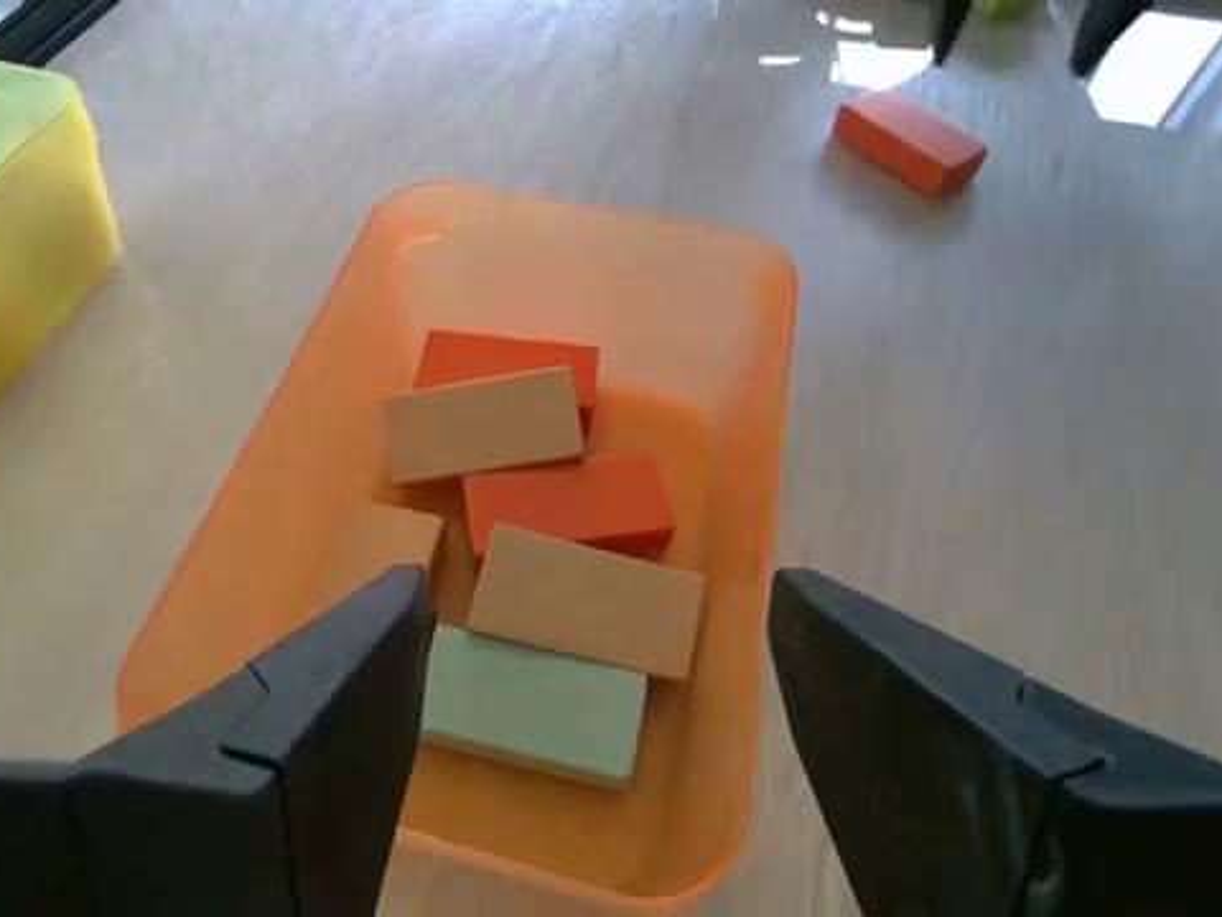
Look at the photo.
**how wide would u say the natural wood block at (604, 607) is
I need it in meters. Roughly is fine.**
About 0.03 m.

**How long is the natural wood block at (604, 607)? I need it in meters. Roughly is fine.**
About 0.06 m.

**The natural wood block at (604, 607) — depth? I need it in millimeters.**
About 224 mm.

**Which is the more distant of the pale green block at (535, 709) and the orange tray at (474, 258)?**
The orange tray.

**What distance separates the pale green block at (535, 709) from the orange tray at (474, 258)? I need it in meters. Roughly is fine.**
About 0.14 m.

